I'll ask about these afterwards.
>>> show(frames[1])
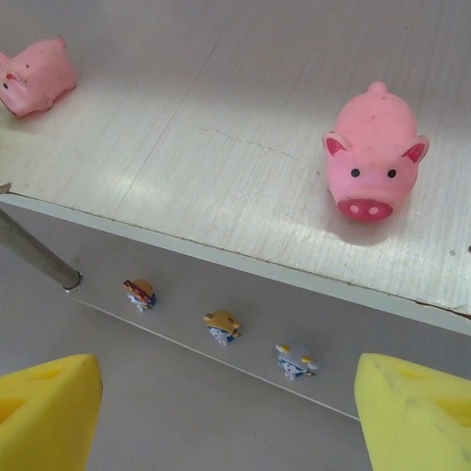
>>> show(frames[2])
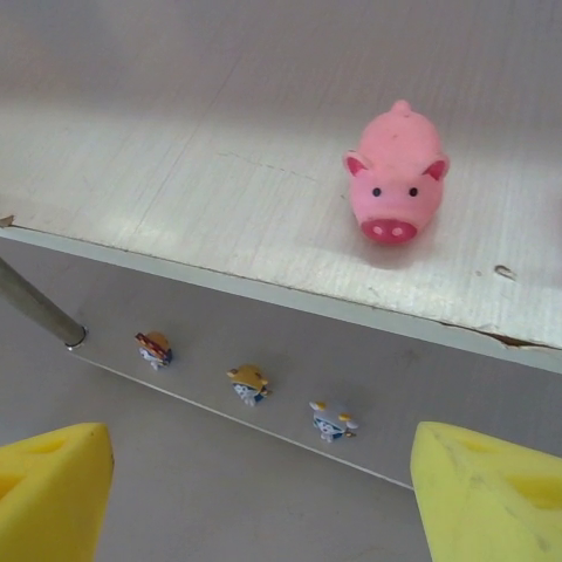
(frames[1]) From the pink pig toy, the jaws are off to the left as seen in the photo.
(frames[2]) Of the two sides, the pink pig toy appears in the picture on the right.
